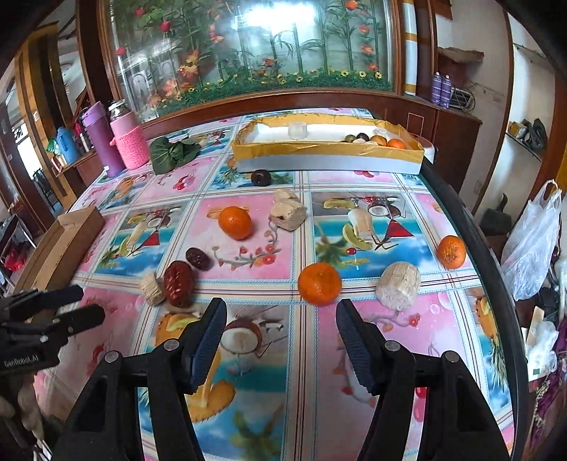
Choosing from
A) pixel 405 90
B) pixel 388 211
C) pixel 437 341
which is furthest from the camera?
pixel 405 90

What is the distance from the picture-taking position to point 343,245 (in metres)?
0.206

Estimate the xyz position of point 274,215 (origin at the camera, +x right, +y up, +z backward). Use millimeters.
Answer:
(-5, 29, -214)

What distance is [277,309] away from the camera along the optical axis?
0.169 m

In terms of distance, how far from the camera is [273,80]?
3.283ft

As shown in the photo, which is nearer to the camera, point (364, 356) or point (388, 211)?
point (364, 356)

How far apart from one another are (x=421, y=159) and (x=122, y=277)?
1.430ft

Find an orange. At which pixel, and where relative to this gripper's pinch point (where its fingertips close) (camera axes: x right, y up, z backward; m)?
(319, 283), offset (0.027, 0.008, -0.025)

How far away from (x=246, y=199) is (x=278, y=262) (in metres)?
0.110

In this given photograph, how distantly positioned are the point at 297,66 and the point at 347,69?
0.977ft

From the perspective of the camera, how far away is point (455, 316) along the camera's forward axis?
5.34 inches

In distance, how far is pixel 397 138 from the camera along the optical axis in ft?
1.101

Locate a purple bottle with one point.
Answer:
(100, 140)

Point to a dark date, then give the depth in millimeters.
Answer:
(197, 259), 192 millimeters

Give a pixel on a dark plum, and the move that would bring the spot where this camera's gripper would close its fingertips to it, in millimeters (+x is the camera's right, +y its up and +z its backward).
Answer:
(261, 177), offset (-26, 125, -149)

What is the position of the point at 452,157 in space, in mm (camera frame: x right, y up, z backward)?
(1123, 567, -1009)

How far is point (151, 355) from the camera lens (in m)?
0.062

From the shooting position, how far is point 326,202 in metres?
0.251

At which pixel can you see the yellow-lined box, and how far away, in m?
[329, 155], 0.279 m

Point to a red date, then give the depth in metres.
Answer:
(178,283), 0.170 metres

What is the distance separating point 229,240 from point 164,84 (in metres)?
1.408

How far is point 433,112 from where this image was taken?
2.782 ft
